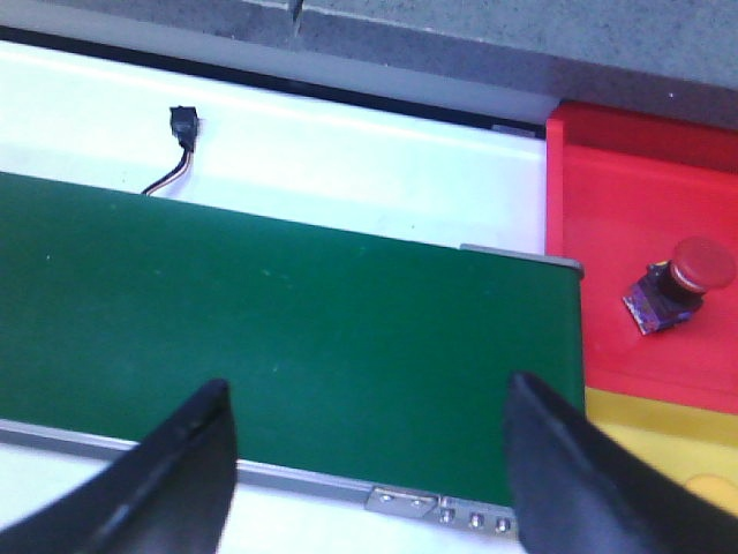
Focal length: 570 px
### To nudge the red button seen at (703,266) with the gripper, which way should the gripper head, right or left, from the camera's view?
right

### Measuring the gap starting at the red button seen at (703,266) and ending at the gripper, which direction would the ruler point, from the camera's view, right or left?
left

